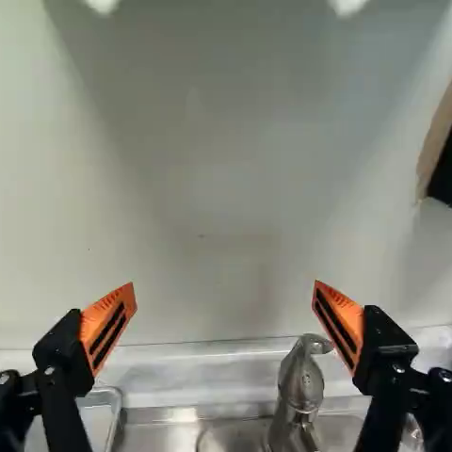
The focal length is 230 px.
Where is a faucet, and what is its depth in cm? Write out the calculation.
Pixel: (291, 433)
Endpoints: (279, 391), (322, 396)
Span in the image = sqrt((322 - 279)^2 + (396 - 391)^2) = 43 px
Physical span ≈ 4.4 cm
Distance from the camera = focal length * physical span / span in the image = 230 * 4.4 / 43 = 23.5 cm
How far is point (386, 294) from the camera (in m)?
0.335
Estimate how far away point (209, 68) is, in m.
0.180
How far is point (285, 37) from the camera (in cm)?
17.1
